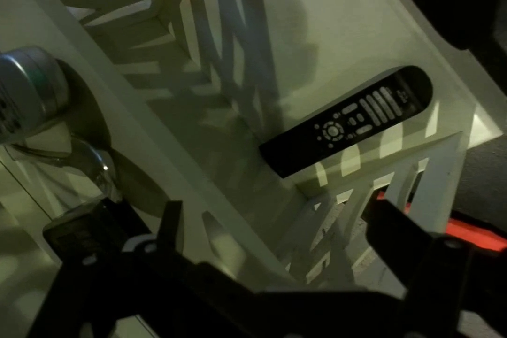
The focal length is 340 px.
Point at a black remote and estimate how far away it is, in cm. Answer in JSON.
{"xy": [392, 99], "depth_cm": 36.4}
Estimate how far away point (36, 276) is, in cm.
31.7
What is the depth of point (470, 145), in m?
0.369
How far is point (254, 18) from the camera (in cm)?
43.9
